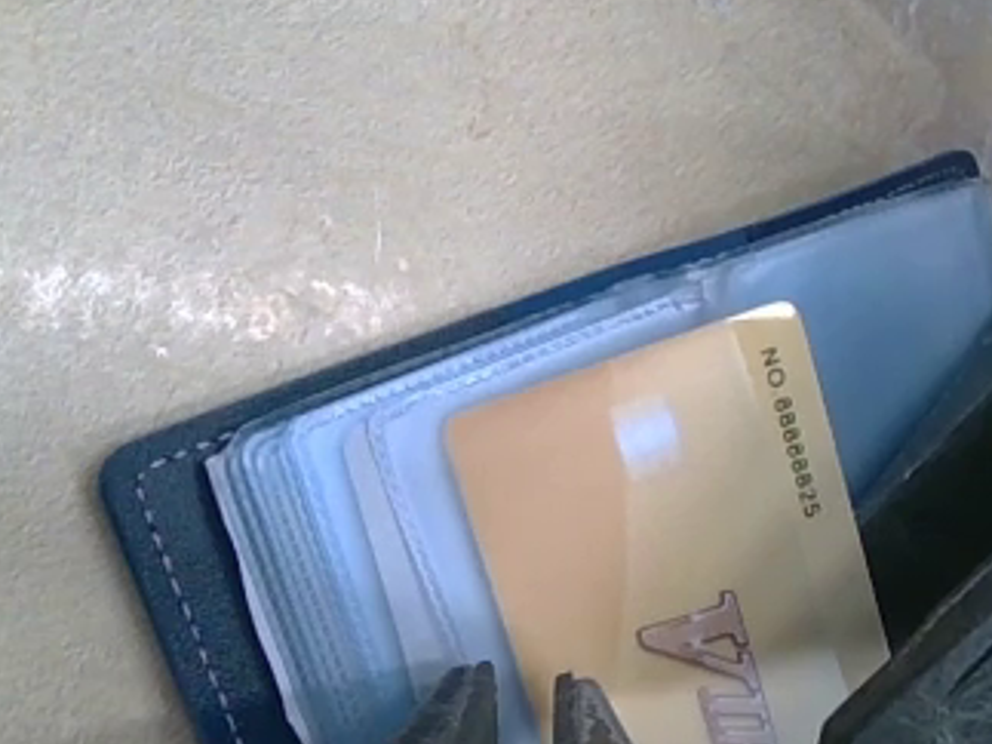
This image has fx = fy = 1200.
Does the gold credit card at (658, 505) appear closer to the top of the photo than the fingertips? yes
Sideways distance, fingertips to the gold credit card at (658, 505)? right: 1.8 centimeters
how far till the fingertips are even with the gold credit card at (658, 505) 2.5 centimeters
